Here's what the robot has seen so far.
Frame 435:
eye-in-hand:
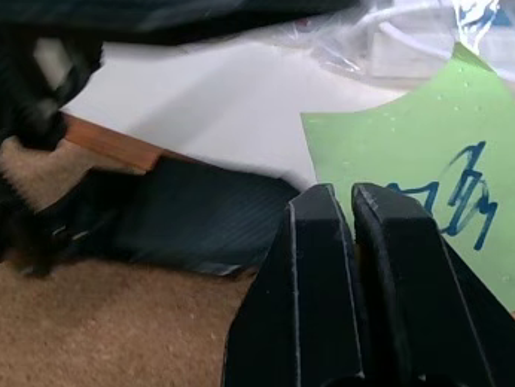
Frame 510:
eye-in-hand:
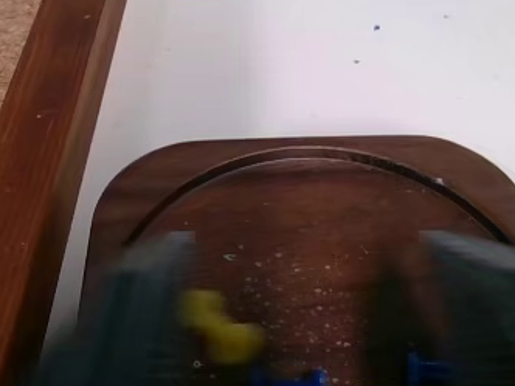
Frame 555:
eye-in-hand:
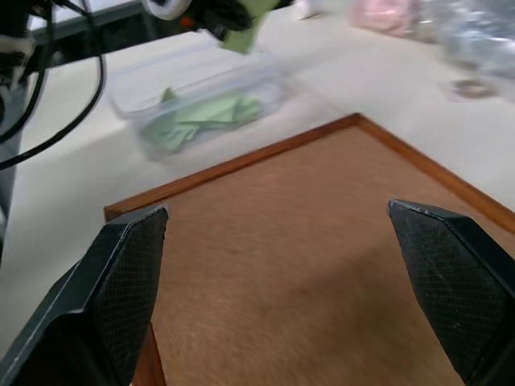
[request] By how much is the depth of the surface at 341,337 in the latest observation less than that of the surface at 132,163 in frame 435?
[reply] 0.106 m.
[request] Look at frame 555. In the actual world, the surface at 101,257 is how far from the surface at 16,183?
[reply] 0.380 m.
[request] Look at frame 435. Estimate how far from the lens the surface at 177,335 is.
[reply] 0.206 m.
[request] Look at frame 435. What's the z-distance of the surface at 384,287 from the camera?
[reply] 0.069 m.
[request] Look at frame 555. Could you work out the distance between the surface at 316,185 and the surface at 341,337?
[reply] 0.139 m.
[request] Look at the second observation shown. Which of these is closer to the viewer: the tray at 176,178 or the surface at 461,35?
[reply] The tray at 176,178.
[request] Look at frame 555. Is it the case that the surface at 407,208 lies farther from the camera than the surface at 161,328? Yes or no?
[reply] No.
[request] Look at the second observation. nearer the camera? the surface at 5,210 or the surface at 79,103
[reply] The surface at 5,210.
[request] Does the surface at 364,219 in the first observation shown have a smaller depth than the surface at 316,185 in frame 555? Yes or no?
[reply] Yes.
